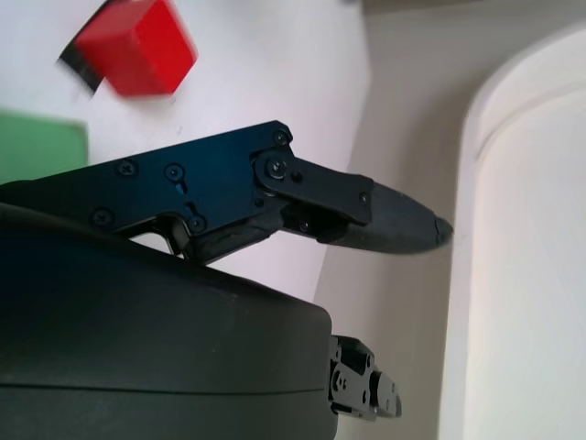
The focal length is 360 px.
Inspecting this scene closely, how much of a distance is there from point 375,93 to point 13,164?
39.72 inches

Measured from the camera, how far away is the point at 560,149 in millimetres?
861

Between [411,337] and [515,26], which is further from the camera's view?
[515,26]

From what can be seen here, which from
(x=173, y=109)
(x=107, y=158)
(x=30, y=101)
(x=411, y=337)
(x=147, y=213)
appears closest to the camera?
(x=147, y=213)

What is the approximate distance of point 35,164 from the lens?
0.17 m

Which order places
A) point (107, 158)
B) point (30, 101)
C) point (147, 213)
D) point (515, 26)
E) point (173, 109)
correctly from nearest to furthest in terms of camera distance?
point (147, 213) < point (30, 101) < point (107, 158) < point (173, 109) < point (515, 26)

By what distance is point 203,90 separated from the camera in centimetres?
35.8

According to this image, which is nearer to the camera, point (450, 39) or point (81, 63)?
point (81, 63)

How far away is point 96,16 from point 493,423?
847 millimetres

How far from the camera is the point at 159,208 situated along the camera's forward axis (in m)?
0.08

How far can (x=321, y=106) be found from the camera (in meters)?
0.69

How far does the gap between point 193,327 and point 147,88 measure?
23.6 cm

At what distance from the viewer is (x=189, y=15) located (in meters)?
0.33

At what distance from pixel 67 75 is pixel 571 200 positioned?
0.95 m

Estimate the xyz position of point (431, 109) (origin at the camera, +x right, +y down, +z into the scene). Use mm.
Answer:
(359, -305, 984)

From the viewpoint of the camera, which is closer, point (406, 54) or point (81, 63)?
point (81, 63)

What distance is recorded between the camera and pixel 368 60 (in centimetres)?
100.1

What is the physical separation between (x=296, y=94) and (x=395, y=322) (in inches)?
19.56

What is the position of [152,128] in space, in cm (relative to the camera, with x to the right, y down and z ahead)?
(-12.5, -7.7, 30.2)

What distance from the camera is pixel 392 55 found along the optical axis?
109.5 cm

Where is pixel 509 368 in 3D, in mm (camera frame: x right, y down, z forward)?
(413, 293, 704)

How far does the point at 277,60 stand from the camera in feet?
1.64
